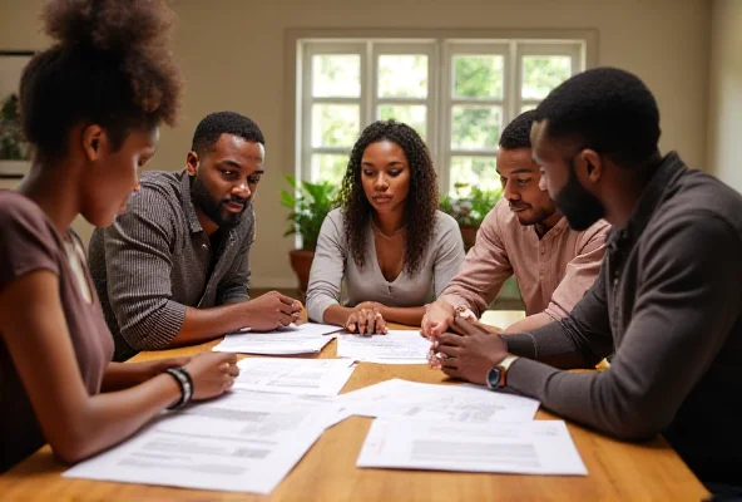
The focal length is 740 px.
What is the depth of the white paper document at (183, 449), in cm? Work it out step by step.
Opposite edges: (64, 476), (334, 405)
Actual size ≈ 40.0 cm
Apparent size = √((334 − 64)² + (476 − 405)²) = 279 px
Depth = focal length × actual size / apparent size = 740 × 40.0 / 279 = 106.1 cm
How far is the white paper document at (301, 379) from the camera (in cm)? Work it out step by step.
Opposite edges: (238, 374), (349, 378)
Actual size ≈ 22.7 cm
Apparent size = √((349 − 238)² + (378 − 374)²) = 111 px
Depth = focal length × actual size / apparent size = 740 × 22.7 / 111 = 151.3 cm
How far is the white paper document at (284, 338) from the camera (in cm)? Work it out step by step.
Opposite edges: (213, 347), (334, 337)
Actual size ≈ 30.8 cm
Apparent size = √((334 − 213)² + (347 − 337)²) = 121 px
Depth = focal length × actual size / apparent size = 740 × 30.8 / 121 = 188.4 cm
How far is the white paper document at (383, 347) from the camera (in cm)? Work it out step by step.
Opposite edges: (337, 347), (430, 347)
Actual size ≈ 23.3 cm
Apparent size = 430 − 337 = 93 px
Depth = focal length × actual size / apparent size = 740 × 23.3 / 93 = 185.4 cm
